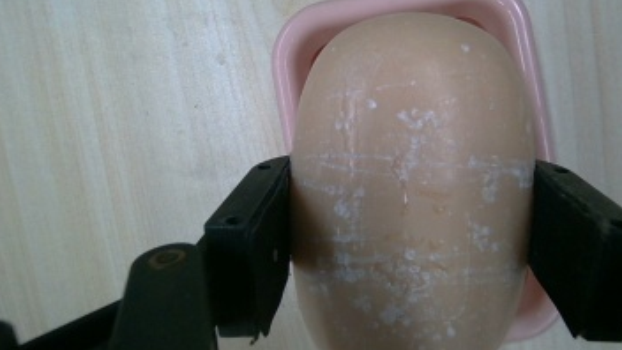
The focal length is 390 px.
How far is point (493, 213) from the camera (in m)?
0.076
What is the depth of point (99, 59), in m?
0.158
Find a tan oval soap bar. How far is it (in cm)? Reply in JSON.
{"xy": [412, 156], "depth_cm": 7.3}
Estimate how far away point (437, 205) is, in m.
0.073
